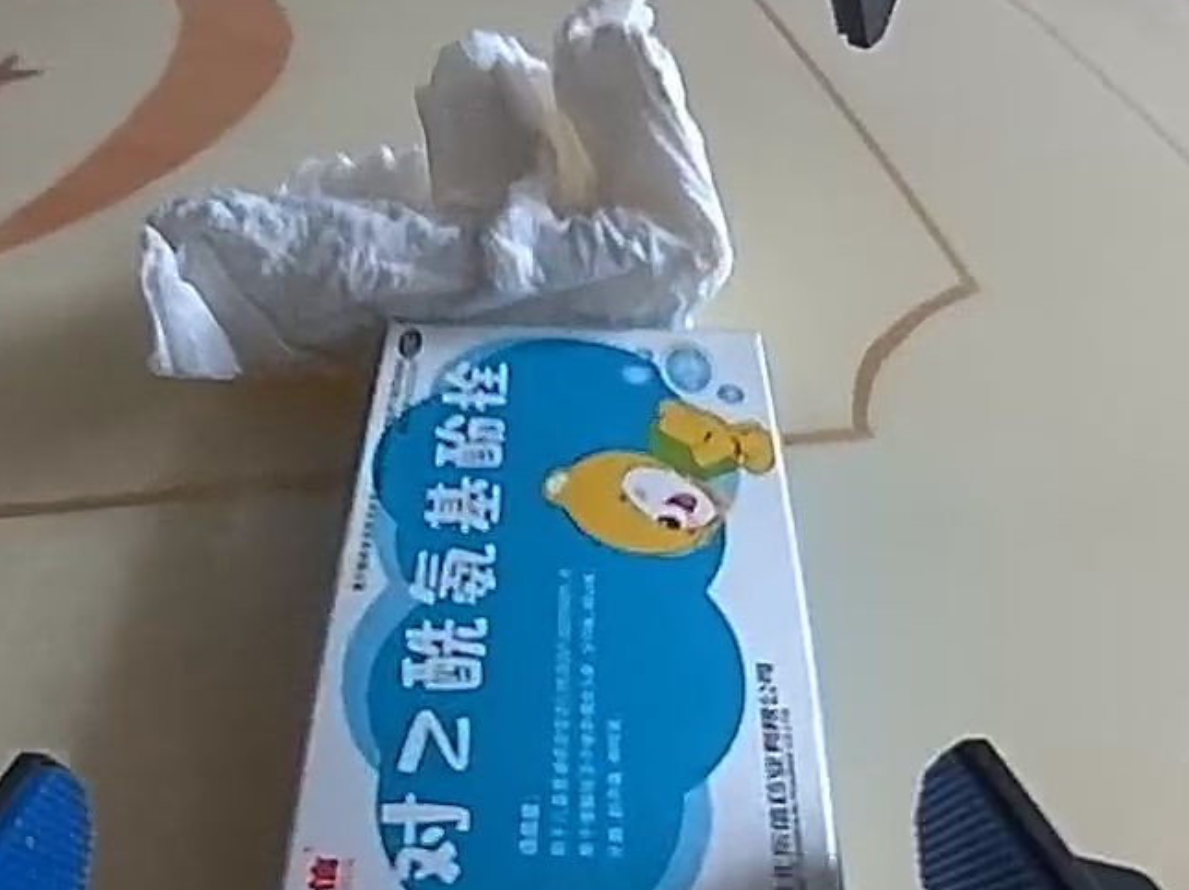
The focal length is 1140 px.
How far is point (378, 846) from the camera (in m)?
0.12
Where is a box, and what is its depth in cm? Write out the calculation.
Position in the image: (570, 677)
Edge pixels: (319, 662), (815, 665)
Apparent size = √((815 - 319)² + (665 - 662)²) = 496 px
Real size ≈ 6.1 cm
Distance from the camera = focal length × real size / apparent size = 1140 × 6.1 / 496 = 14.0 cm
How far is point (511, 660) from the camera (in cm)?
13.6
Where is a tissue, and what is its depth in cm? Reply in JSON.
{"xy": [478, 216], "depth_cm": 18.6}
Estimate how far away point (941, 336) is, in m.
0.22
